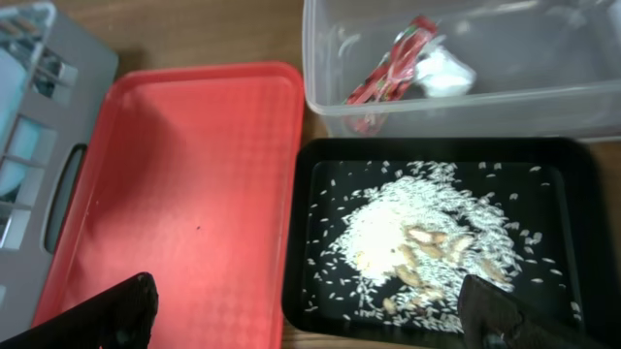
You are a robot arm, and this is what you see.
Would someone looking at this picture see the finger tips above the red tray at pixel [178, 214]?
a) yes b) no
b
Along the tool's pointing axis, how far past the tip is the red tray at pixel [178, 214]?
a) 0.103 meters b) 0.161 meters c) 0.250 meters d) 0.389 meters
c
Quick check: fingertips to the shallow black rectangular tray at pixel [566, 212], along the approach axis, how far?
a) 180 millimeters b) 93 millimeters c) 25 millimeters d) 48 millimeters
a
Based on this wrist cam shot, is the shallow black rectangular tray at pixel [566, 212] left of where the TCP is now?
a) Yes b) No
b
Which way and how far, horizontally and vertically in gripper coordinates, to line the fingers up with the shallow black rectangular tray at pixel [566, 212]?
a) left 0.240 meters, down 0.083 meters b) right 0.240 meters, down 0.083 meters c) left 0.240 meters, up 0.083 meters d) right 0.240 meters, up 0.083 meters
b
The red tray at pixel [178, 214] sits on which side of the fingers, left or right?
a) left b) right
a
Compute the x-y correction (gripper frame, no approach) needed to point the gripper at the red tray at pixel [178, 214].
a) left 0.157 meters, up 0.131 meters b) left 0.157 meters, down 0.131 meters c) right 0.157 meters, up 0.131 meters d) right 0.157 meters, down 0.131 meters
b
